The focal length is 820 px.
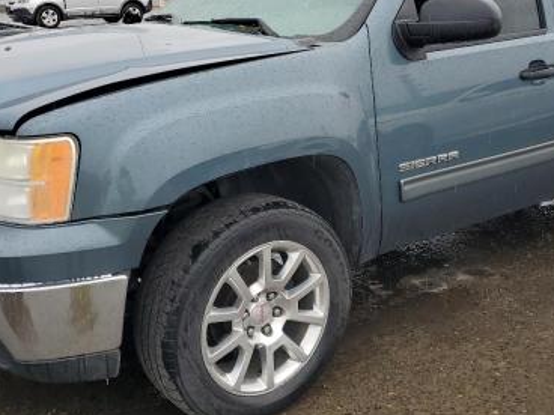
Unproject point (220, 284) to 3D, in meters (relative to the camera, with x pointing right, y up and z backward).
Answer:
(-0.18, -0.25, -2.66)

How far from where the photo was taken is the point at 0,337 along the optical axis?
8.13 feet

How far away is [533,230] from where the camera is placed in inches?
190

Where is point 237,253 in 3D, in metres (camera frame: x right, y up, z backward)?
(-0.13, -0.15, -2.65)

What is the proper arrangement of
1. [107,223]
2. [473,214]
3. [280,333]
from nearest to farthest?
[107,223], [280,333], [473,214]

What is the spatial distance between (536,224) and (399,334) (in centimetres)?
182

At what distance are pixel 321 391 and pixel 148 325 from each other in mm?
817

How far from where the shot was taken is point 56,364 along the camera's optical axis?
2.52m

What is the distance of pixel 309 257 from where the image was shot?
2863mm

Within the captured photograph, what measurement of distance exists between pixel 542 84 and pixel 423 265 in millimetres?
1229

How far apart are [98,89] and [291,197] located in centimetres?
92

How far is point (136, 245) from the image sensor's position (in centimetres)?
249

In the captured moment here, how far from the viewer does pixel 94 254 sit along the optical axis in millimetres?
2423

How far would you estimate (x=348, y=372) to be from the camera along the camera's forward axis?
3222mm

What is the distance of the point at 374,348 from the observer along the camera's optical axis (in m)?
3.42

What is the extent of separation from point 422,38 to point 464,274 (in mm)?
1569

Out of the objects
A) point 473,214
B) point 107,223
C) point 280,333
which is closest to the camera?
point 107,223

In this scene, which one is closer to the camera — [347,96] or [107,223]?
[107,223]

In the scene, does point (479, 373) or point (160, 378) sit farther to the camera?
point (479, 373)

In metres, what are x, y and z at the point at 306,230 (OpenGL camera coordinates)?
(0.10, -0.08, -2.82)

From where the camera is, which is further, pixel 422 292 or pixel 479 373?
pixel 422 292

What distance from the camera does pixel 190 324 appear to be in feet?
8.50

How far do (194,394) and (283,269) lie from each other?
501 millimetres
